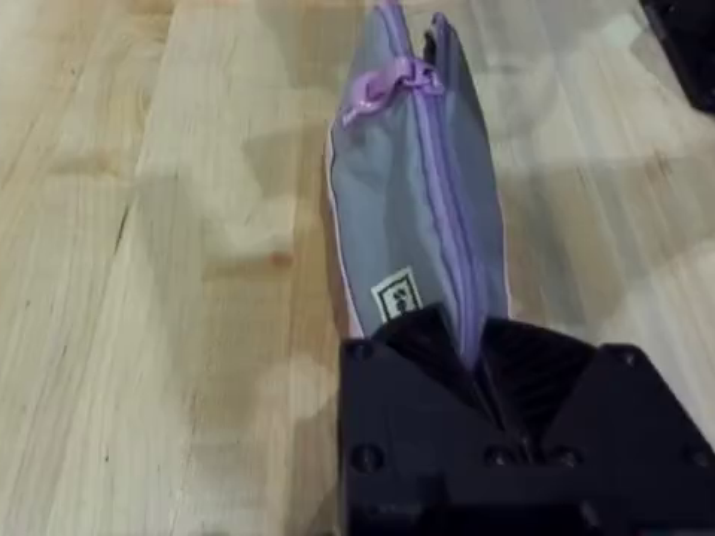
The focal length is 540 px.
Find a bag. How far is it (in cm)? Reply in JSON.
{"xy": [417, 210], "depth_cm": 20.4}
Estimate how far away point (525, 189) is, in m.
0.33
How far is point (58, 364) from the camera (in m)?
0.25
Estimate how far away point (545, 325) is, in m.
0.29
